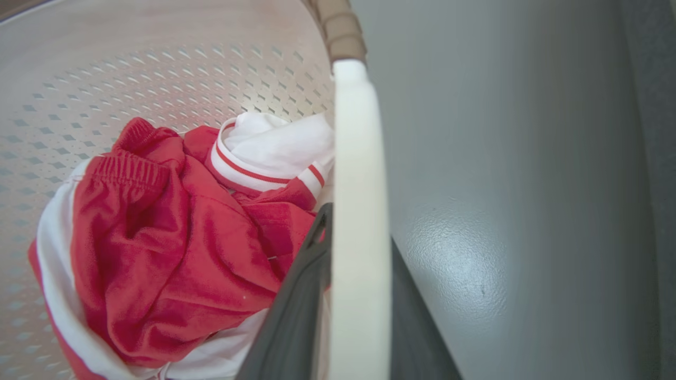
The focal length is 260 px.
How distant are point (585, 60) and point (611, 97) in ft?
0.10

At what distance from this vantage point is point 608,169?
0.15 metres

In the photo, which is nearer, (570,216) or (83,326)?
(83,326)

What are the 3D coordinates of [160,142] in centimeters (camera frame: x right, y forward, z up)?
(-12.8, 18.3, 3.2)

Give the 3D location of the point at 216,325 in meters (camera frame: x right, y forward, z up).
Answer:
(-0.070, 0.144, -0.078)

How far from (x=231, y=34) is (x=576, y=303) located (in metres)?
0.25

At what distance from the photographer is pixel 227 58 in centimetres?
16.1

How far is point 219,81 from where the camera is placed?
0.17 m

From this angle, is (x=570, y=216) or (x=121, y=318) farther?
(x=570, y=216)

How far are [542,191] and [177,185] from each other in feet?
0.73

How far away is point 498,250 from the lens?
0.16 meters

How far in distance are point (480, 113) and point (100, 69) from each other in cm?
25.3

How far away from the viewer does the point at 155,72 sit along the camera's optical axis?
0.17 metres

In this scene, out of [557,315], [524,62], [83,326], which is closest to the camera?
[83,326]

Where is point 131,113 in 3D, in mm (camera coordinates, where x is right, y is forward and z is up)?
(-155, 189, 55)

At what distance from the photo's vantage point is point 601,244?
14.6 centimetres

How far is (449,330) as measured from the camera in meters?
0.16

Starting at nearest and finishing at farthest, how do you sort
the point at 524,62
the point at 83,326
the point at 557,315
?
the point at 83,326
the point at 557,315
the point at 524,62

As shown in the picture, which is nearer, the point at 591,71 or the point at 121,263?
the point at 121,263

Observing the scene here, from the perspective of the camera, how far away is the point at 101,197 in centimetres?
12.7

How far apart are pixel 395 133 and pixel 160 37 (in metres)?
0.16

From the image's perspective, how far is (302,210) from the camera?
0.488 ft

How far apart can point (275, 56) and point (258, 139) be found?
0.164 ft
